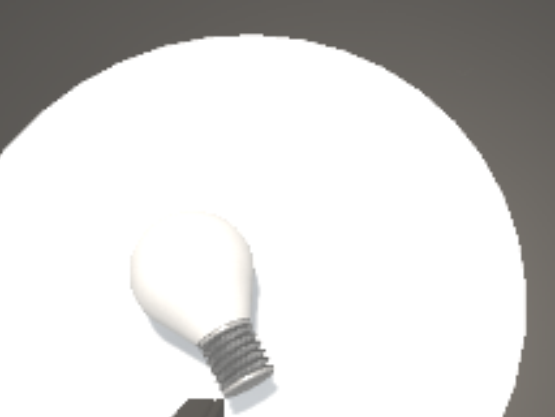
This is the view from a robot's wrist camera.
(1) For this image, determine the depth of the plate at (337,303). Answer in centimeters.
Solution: 20.2 cm
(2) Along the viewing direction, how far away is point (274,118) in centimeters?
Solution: 21.6 cm
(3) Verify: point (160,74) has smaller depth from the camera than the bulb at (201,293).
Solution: No
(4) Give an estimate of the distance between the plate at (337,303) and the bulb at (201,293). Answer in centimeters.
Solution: 4.1 cm
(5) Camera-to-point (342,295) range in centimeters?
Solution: 20.2 cm
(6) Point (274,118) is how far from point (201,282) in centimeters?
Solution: 5.9 cm
